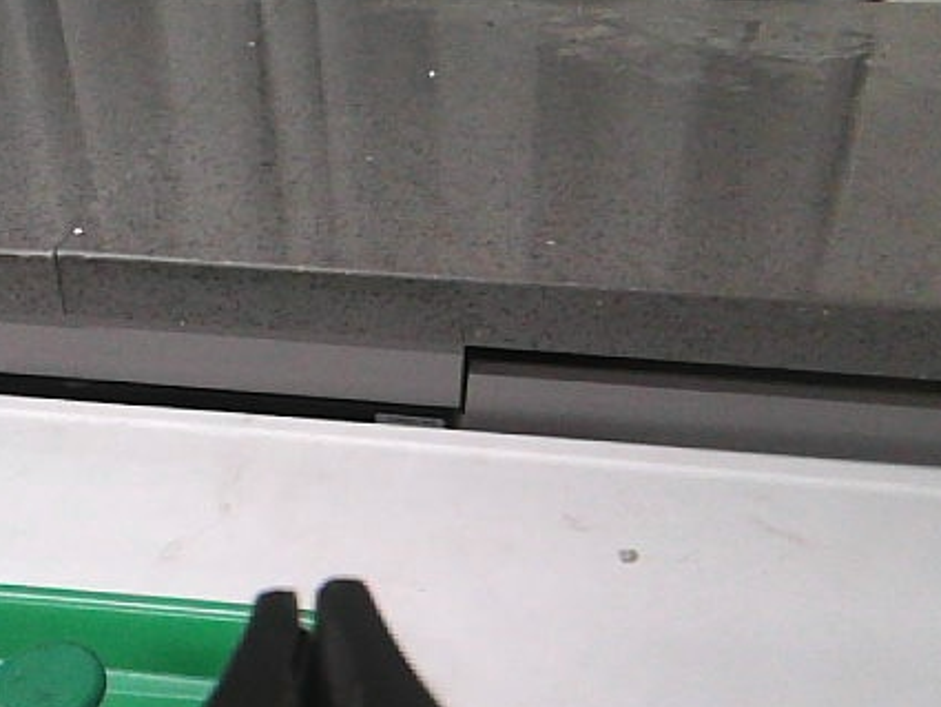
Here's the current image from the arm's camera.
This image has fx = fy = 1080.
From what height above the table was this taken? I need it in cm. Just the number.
35.4
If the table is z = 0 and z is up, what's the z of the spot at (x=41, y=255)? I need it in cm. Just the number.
9.6
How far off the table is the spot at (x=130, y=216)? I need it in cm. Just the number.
9.8
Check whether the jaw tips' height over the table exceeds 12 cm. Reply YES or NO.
YES
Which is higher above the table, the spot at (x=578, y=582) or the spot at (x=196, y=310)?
spot at (x=196, y=310)
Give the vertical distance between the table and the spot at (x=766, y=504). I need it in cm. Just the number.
0.0
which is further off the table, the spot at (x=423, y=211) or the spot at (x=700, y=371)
spot at (x=423, y=211)
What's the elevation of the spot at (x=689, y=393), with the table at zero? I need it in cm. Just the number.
3.2
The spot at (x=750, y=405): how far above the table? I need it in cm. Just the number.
2.8
